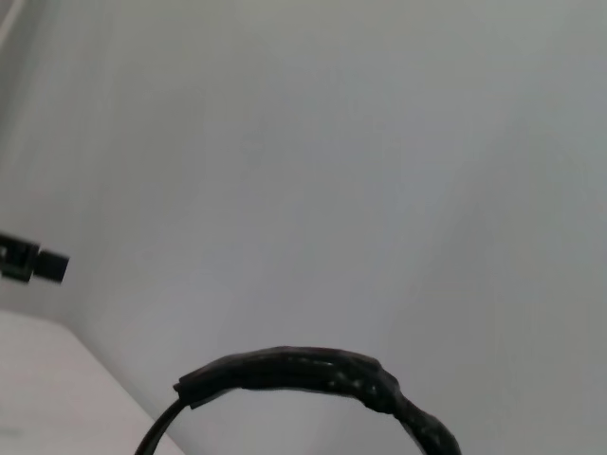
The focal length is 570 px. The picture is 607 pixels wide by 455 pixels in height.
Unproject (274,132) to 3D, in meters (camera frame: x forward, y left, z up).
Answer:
(0.620, 0.038, 0.105)

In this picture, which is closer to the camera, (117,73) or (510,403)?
(510,403)

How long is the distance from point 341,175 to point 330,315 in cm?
13.2

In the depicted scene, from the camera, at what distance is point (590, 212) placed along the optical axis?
1.295 feet

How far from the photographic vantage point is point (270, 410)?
52.7 cm

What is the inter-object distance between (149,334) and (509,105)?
45.9 cm

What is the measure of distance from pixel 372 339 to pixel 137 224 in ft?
1.291

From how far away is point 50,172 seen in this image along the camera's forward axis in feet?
3.056

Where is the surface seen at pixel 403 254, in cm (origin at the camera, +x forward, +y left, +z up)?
(48.0, -7.8, -2.2)

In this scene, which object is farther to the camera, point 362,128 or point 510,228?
point 362,128

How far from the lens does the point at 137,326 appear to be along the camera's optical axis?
68.8 centimetres

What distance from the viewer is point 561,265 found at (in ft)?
1.307

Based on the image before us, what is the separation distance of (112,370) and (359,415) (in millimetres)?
364

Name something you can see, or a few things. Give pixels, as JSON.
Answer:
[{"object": "handle", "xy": [314, 372]}]

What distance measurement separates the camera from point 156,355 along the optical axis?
65.0 cm

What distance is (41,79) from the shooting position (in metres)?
1.056

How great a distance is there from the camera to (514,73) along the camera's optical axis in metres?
0.459

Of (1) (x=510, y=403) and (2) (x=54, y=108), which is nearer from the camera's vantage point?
(1) (x=510, y=403)
